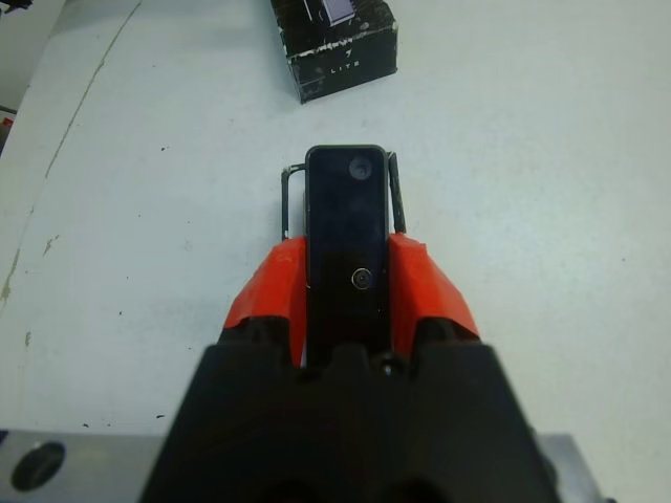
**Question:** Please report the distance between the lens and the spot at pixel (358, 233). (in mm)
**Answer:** Approximately 110 mm.

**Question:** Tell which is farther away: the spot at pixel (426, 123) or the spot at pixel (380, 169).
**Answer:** I think the spot at pixel (426, 123).

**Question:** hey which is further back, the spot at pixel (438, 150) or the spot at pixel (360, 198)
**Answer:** Probably the spot at pixel (438, 150).

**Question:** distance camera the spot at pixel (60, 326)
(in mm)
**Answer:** Somewhere near 146 mm.

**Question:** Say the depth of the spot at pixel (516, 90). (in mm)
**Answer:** Somewhere near 152 mm.

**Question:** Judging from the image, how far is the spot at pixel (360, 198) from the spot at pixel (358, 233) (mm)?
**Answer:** Just about 12 mm.

